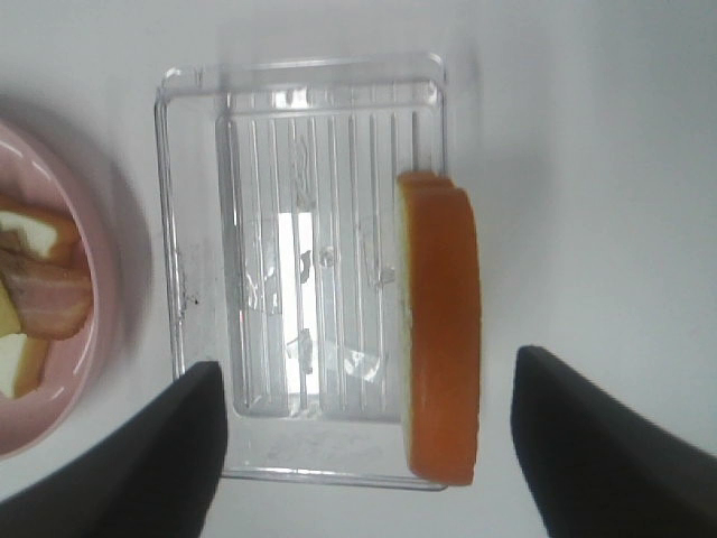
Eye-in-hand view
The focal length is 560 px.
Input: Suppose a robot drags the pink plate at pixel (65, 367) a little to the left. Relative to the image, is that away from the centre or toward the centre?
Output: away from the centre
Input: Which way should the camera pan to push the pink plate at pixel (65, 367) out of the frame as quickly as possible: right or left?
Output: right
